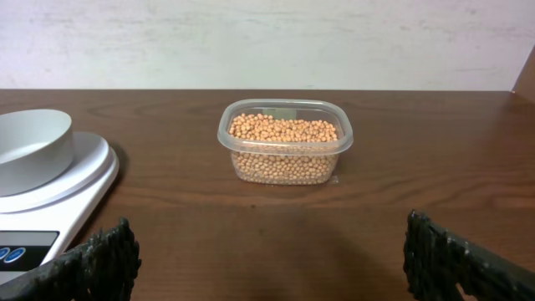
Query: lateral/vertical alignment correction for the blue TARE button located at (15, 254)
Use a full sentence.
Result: Depth aside, aligning with the blue TARE button located at (15, 254) needs a move of 22.3 cm to the left and 11.4 cm down.
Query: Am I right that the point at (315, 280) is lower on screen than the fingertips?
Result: Yes.
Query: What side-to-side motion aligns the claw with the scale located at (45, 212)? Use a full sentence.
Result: Compared with the fingertips, the scale sits off to the side by 22.8 cm to the left.
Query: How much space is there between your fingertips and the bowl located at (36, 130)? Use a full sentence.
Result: The bowl located at (36, 130) lies roughly 37.4 cm from the fingertips.
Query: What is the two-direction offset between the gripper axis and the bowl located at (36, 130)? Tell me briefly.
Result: Go 28.4 cm to the left and 4.5 cm down.
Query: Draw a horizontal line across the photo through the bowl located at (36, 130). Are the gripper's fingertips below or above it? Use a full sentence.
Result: The gripper's fingertips appear below the bowl located at (36, 130) in the photo.
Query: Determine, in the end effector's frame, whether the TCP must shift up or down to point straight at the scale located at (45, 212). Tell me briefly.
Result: It's down.
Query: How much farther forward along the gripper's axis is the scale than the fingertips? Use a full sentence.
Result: Moving straight along its axis, the tool tip reaches the level of the scale after 15.1 cm.
